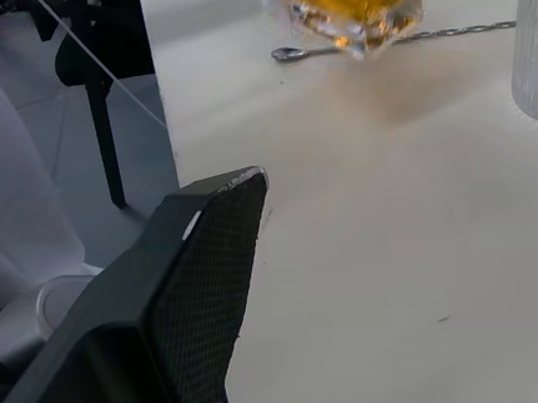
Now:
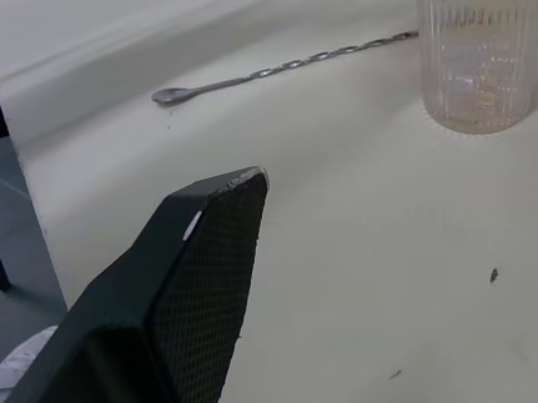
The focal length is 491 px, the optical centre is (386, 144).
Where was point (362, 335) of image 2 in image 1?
[422, 282]
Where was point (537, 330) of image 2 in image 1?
out of view
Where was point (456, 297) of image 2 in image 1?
[511, 267]
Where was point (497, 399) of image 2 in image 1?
[532, 359]
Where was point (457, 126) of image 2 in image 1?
out of view
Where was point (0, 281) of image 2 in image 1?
[118, 199]
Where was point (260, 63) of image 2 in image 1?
hidden
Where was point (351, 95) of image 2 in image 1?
[445, 75]
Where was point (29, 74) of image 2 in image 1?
[173, 23]
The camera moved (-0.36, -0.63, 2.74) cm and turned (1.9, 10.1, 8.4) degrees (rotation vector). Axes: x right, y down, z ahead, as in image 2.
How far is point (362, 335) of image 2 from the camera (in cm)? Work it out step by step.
Match in image 1: (422, 282)
Lens distortion: small
Without the rotation = (422, 282) rotated by (-1.9, -10.1, -8.4) degrees = (357, 299)
Disparity in y = 299 - 335 = -36 px
Pixels from centre = 299 - 144 = 155 px
Depth = (focal length * move down - pixels from centre * move ahead) / disparity = (491 * (-0.63) - 155 * 2.74) / (-36) = (-309.33 - 424.7) / (-36) = -734.03 / (-36) = 20.4 cm
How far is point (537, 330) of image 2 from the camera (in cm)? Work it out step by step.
Match in image 1: out of view, so can't triangulate
Estimated depth ~ 20.0 cm
